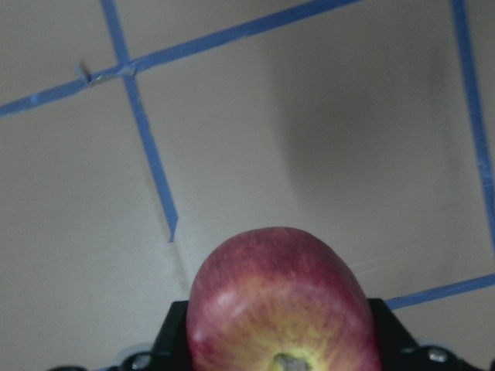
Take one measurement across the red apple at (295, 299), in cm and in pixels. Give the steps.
True size ≈ 6.7 cm
Endpoints: (189, 299), (366, 299)
Apparent size = 366 - 189 = 177 px
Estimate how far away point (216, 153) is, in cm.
28.2
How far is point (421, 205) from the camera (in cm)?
28.0
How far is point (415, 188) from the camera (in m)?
0.278
